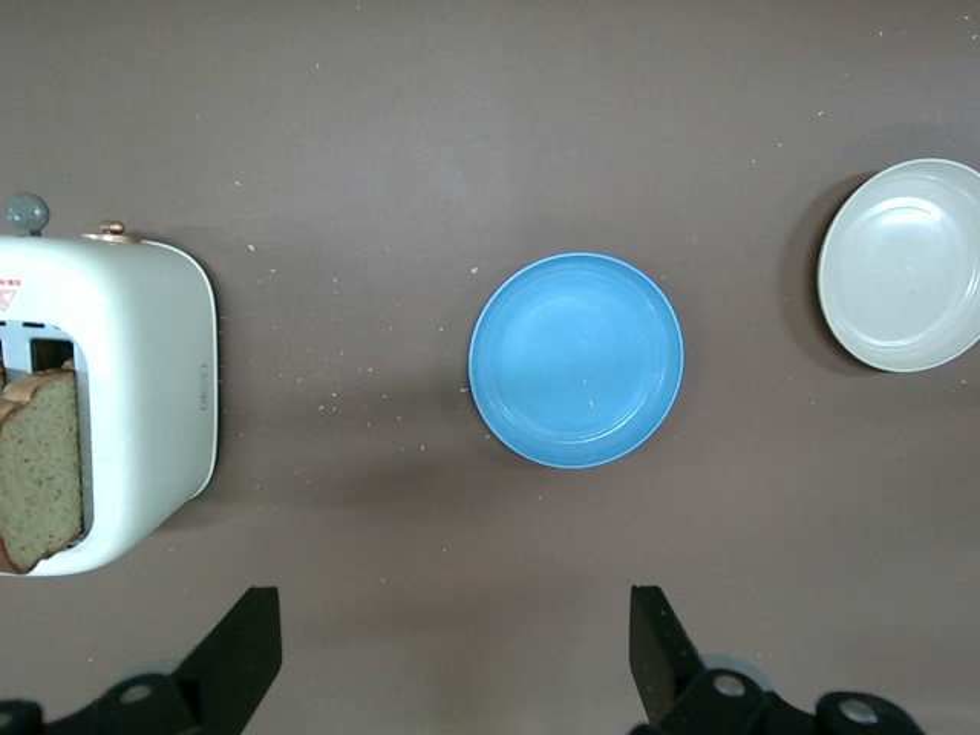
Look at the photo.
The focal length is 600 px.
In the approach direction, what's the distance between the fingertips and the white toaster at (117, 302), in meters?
0.214 m.
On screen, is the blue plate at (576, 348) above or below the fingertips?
In the image, the blue plate at (576, 348) is above the fingertips.
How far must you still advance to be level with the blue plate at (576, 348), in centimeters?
That'd be 39.7 cm.
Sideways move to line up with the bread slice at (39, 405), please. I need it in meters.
Best guess: 0.254 m to the left.
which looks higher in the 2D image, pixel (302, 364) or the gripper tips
In the 2D image, pixel (302, 364) appears higher than the gripper tips.
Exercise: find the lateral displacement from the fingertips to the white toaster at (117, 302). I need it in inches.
9.0 in to the left, approximately.
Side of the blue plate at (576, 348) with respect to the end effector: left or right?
My answer: right.
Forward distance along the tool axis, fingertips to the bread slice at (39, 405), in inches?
7.0 in forward.
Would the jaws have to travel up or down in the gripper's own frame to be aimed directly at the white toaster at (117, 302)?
It's up in the gripper's frame.
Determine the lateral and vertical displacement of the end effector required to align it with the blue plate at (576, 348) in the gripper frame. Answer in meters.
Shift 0.085 m to the right and 0.052 m up.
